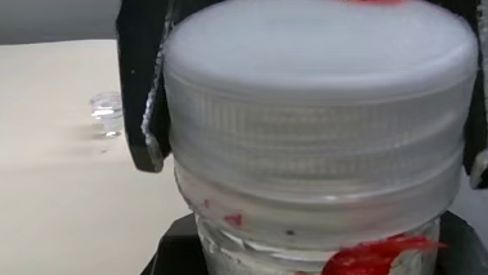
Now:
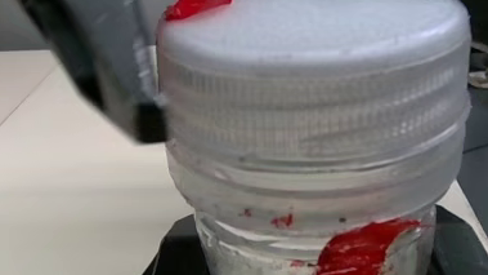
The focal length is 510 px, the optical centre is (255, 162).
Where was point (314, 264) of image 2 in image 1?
moved
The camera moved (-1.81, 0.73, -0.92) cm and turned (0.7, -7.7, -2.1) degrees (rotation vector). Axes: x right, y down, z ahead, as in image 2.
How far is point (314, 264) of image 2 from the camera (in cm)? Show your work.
Same point in image 1: it moved, so can't triangulate
Estimated depth ~ 5.8 cm
